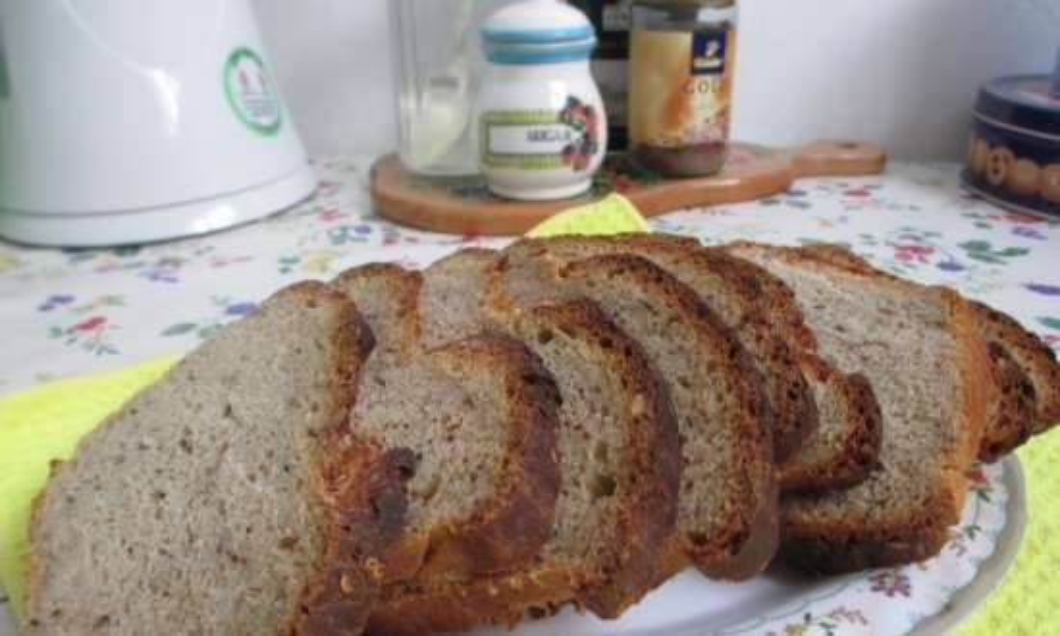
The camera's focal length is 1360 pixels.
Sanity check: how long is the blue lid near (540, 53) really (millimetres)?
73 millimetres
